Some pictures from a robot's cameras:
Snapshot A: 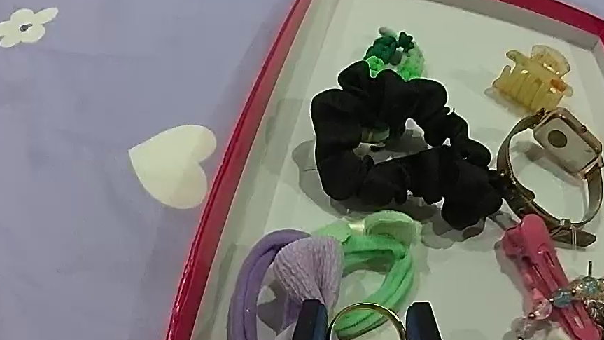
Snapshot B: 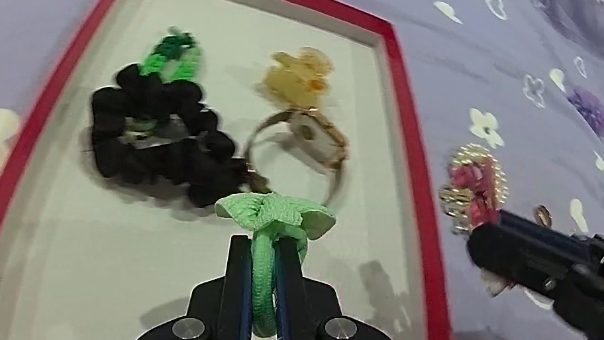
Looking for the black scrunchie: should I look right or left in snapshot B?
Left.

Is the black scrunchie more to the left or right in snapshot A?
Right.

